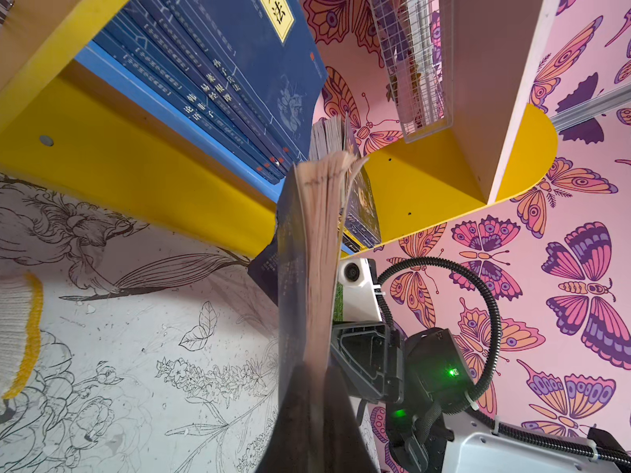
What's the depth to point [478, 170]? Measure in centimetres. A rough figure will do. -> 45 centimetres.
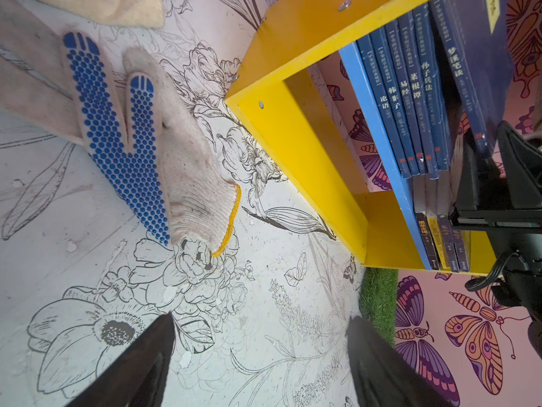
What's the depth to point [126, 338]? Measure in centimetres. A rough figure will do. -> 16 centimetres.
